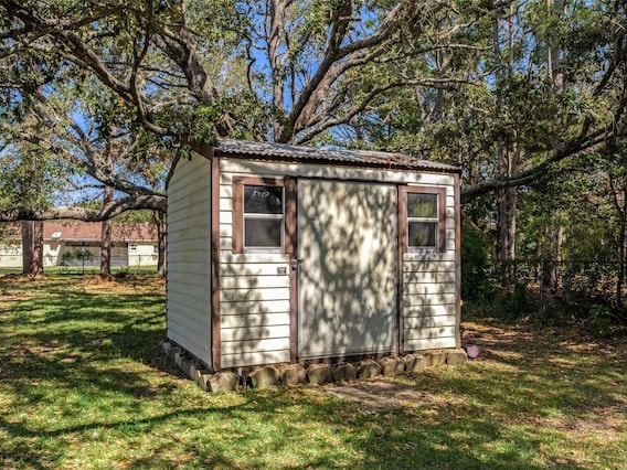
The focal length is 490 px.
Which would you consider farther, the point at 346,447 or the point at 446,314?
the point at 446,314

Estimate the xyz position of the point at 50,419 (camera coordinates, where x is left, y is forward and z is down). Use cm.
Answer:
(250, 464, 175)

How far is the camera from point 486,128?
37.6 feet

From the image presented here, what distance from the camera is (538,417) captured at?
4.83 metres

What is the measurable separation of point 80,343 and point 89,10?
5.76m

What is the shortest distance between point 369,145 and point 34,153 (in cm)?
896

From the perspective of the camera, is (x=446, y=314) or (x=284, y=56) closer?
(x=446, y=314)

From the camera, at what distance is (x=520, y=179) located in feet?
33.9

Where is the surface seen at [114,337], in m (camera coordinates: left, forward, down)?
(3.72, 9.12, 1.90)

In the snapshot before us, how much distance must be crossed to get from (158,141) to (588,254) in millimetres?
12540

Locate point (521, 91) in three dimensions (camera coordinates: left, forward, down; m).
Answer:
(-3.91, 9.25, -2.71)

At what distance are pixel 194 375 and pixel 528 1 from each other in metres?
10.8

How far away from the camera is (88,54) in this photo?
646 centimetres

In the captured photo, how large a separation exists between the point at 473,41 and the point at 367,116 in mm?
4113

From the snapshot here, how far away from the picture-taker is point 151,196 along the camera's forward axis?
1122 centimetres

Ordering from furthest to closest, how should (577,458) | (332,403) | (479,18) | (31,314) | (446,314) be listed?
(31,314) → (479,18) → (446,314) → (332,403) → (577,458)

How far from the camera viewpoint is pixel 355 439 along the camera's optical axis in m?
4.21

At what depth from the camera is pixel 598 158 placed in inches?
355

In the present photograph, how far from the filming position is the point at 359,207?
6.51 meters

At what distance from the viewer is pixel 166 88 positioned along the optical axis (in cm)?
1332

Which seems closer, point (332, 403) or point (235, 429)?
point (235, 429)

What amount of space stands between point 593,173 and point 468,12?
13.9ft

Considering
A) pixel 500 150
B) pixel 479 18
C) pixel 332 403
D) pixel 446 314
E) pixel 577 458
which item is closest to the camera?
pixel 577 458
